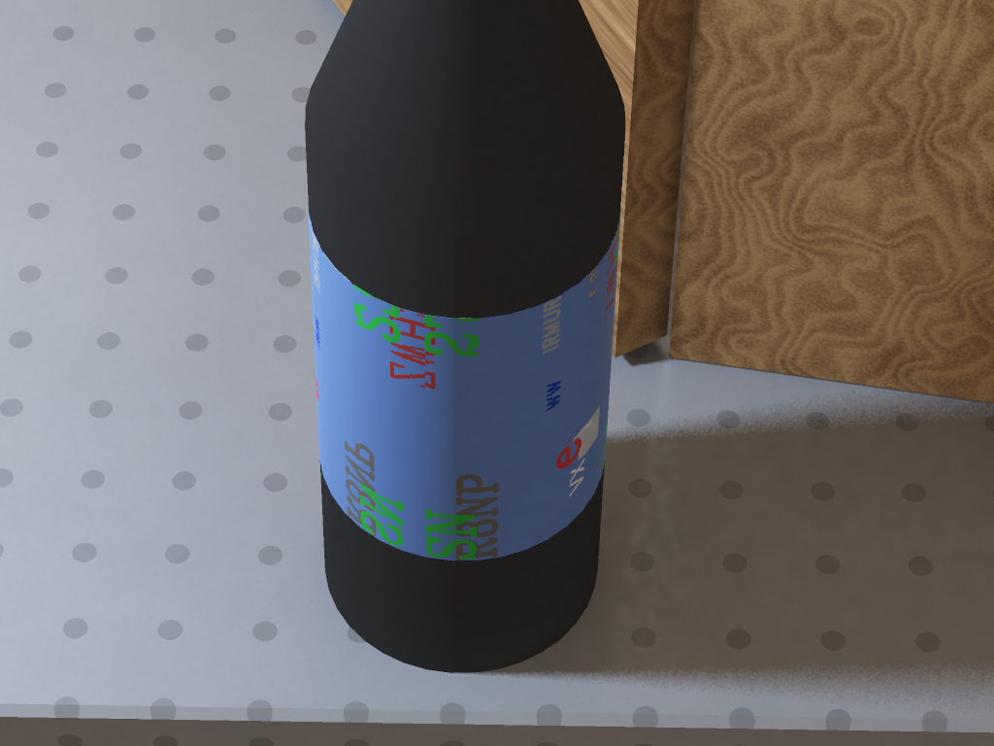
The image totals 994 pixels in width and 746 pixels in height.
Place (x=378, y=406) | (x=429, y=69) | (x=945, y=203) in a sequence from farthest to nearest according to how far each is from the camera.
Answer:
(x=945, y=203)
(x=378, y=406)
(x=429, y=69)

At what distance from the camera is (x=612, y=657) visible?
0.688 meters

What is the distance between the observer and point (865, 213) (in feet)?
2.279

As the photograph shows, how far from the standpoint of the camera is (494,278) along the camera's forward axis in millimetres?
589

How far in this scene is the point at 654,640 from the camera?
0.691 m

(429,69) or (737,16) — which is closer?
(429,69)

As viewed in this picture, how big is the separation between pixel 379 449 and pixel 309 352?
11.2 centimetres

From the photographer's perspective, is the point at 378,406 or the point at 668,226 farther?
the point at 668,226

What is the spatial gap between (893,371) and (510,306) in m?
0.162

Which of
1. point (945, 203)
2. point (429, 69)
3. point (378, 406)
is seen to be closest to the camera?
point (429, 69)

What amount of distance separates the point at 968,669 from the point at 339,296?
171 millimetres

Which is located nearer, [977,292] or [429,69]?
[429,69]

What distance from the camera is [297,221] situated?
769 millimetres

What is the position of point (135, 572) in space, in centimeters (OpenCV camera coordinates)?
(-7.9, 4.4, 70.1)

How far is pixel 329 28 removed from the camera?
812mm

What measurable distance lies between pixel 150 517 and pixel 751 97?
16.2 cm

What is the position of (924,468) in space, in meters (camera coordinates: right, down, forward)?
(0.096, 0.022, 0.723)

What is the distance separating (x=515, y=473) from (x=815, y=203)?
105mm

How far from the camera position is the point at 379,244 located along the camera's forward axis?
0.588 m

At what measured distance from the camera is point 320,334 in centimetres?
63.0

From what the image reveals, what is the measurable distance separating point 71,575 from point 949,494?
0.643 feet

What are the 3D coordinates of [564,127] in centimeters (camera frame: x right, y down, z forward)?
(1.2, -4.4, 57.7)

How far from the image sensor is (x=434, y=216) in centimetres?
57.8
